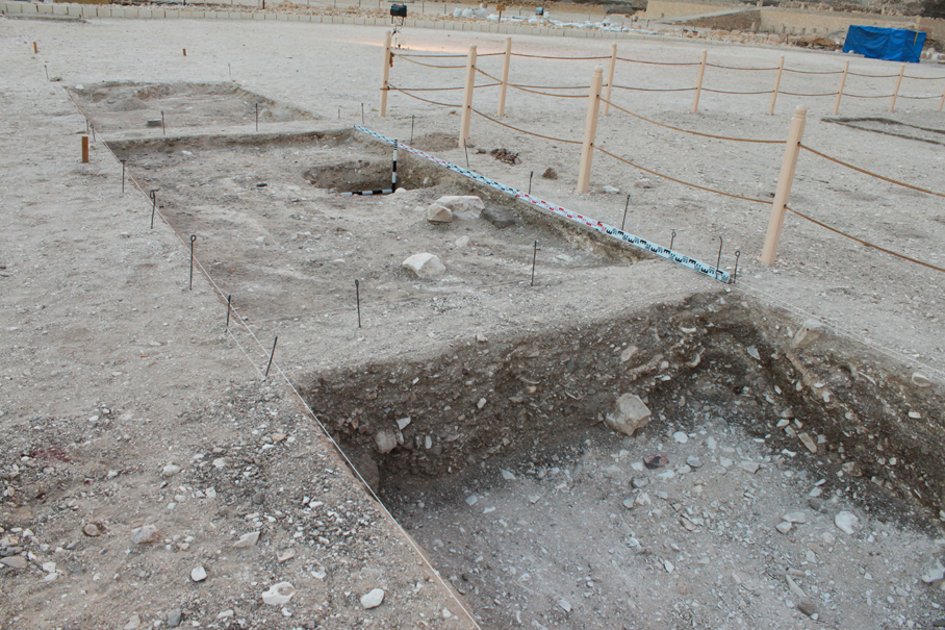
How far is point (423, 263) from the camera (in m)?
5.441
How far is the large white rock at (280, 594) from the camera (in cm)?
249.6
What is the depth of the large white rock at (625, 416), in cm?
458.6
